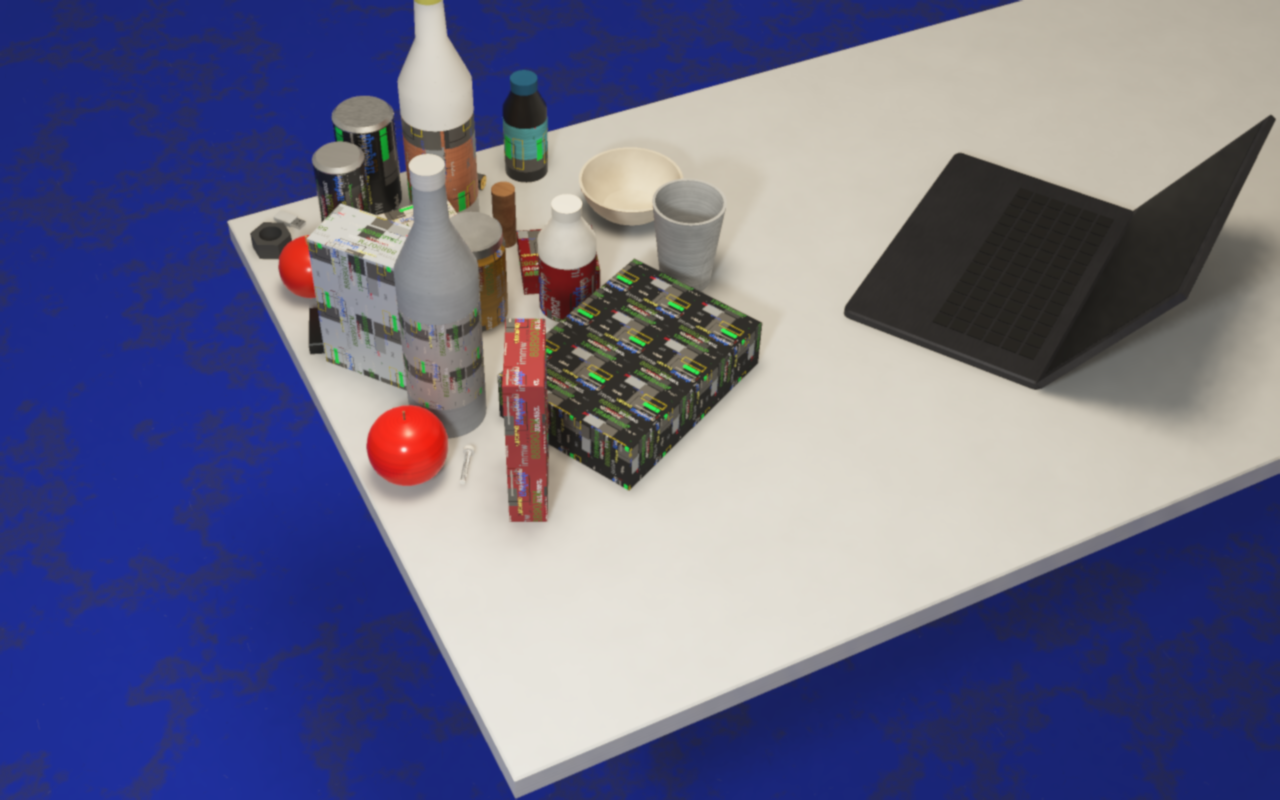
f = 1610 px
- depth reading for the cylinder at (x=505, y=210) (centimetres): 172
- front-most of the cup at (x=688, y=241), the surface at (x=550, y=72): cup at (x=688, y=241)
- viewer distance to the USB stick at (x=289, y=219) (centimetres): 178
